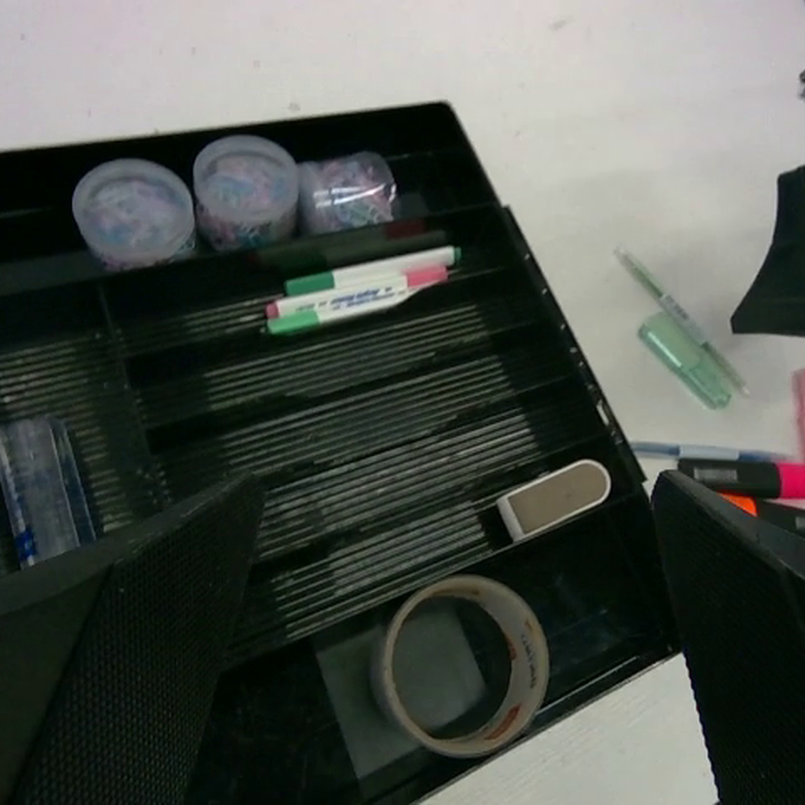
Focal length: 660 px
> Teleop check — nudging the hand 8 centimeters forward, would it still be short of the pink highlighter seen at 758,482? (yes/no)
yes
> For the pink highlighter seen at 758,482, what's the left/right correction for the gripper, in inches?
right by 7.9 inches
